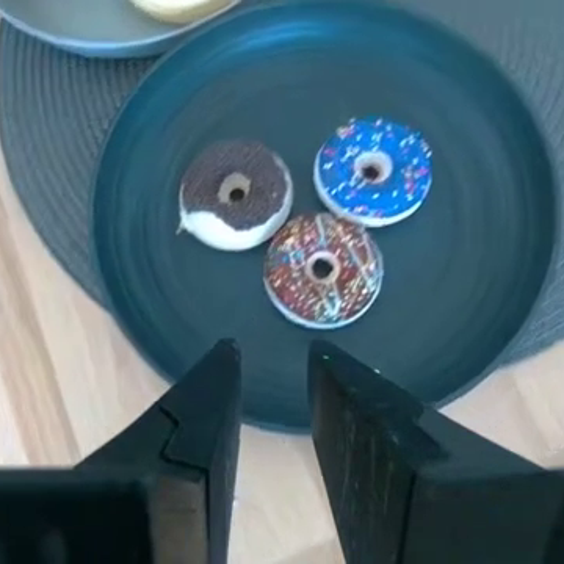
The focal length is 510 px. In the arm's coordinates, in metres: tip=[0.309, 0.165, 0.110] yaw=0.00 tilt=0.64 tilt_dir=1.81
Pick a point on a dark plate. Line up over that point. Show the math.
Dark plate: at (486, 235)
Going straight down, the gripper lands at: (305, 393)
Error right in the picture ≈ 0.078 m
Error up in the picture ≈ 0.065 m
Picture right, in the arm's axes = (cos(yaw), sin(yaw)) = (cos(0.00), sin(0.00)) = (1.000, 0.000)
Picture up, in the arm's axes = (-sin(yaw), cos(yaw)) = (0.000, 1.000)
Move = error right × picture right + error up × picture up = 0.078 × (1.000, 0.000) + 0.065 × (0.000, 1.000) = (0.078, 0.065) m
Goal = tip + move = (0.309, 0.165) + (0.078, 0.065) = (0.387, 0.230) m
Length of the move = √(0.078² + 0.065²) = 0.102 m
Lined up before moving (within 0.02 m)? 0.102 ≥ 0.02, so no
